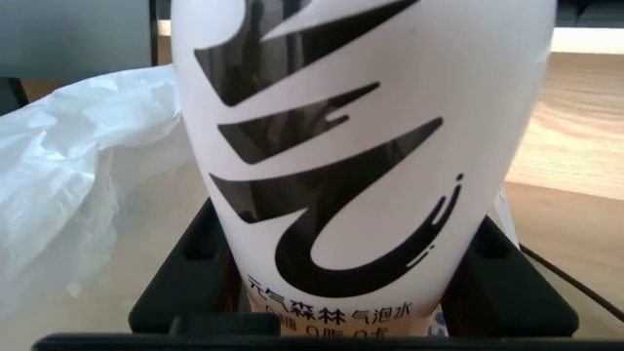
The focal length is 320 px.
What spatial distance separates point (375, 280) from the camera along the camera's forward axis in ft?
0.222

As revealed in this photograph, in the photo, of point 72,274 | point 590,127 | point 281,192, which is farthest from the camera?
point 590,127

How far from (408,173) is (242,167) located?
0.029 metres

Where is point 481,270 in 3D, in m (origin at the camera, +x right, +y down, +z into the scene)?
(0.041, 0.023, 0.077)

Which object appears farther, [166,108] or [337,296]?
[166,108]

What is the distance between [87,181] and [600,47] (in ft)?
1.465

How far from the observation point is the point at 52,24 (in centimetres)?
39.4

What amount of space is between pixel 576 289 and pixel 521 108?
0.863 feet

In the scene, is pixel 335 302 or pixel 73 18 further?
pixel 73 18

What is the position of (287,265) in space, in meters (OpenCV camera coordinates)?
(-0.005, 0.019, 0.067)

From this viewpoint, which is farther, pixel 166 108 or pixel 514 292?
pixel 166 108

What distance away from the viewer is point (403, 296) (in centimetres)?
7.3

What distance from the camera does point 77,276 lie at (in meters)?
0.122

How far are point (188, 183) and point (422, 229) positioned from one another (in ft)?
0.431

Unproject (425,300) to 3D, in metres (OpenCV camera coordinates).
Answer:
(0.028, 0.030, 0.078)

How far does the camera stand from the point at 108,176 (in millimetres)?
117

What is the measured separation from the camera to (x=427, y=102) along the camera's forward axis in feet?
0.159

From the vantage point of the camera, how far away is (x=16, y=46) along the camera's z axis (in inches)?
16.05

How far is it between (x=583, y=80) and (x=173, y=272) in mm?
442

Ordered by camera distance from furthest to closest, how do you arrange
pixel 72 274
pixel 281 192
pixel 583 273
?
pixel 583 273 → pixel 72 274 → pixel 281 192

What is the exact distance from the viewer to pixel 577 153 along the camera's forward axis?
37.2 centimetres

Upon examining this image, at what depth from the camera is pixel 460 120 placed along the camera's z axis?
0.167ft

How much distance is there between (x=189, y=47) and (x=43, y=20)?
496 mm
